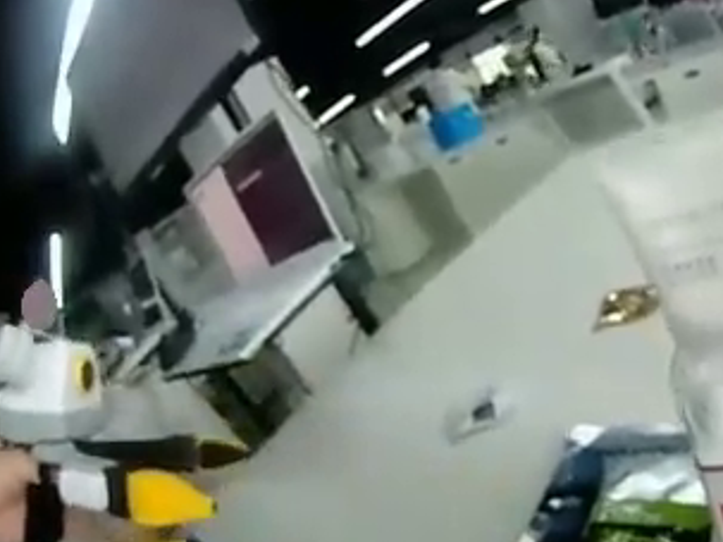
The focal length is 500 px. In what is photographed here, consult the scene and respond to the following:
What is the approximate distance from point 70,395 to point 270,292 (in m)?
0.49

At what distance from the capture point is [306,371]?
185.9 cm

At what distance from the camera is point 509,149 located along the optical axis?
270.3cm

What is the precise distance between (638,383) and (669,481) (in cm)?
10.8

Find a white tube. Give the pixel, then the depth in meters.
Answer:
[695, 244], 0.152 meters

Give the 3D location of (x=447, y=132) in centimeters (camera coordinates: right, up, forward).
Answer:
(51.9, 89.6, 314.3)

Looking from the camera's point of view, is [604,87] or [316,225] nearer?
[316,225]

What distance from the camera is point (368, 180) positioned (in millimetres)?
3791

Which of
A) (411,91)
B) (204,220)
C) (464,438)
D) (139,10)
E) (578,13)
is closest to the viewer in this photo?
(464,438)

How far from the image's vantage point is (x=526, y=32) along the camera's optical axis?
4163 mm

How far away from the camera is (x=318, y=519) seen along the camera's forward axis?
1.380 feet

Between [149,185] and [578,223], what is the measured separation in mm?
756

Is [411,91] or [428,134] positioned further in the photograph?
[411,91]

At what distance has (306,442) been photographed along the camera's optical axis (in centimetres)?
58.4

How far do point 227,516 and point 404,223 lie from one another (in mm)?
3234

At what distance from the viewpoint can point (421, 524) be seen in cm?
33.3

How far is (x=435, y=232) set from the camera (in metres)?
3.58

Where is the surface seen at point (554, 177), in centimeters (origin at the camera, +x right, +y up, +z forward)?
(42.5, 21.8, 107.0)
